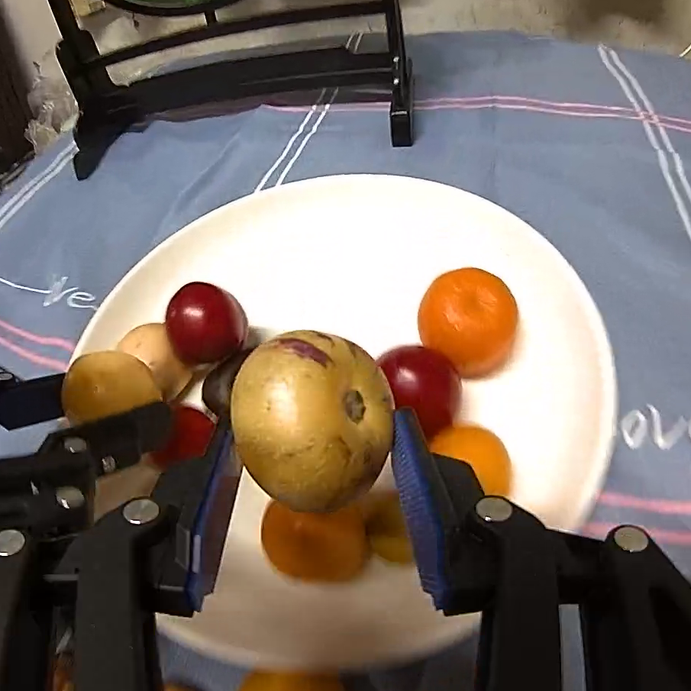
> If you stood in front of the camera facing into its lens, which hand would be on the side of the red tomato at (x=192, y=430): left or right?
Right.
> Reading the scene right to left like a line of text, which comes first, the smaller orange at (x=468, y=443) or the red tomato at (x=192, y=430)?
The smaller orange.
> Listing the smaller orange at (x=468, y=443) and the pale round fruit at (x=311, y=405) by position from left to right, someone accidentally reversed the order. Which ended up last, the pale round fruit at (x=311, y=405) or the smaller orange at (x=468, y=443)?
The pale round fruit.
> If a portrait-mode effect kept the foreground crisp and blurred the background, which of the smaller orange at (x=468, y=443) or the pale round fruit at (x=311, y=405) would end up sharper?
The pale round fruit.
